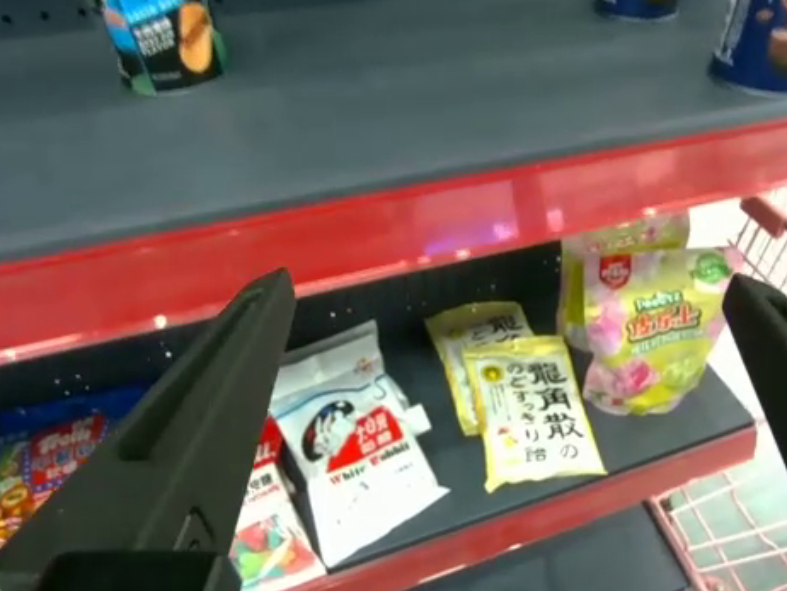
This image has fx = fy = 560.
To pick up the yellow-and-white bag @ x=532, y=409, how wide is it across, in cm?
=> ~12.4 cm
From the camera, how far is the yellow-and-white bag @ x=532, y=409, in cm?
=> ~63.9 cm
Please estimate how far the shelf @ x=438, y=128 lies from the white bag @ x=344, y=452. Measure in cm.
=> ~38.7 cm
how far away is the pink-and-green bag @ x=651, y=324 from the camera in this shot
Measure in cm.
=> ~59.4 cm
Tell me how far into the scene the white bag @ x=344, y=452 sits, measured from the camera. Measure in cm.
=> ~58.2 cm
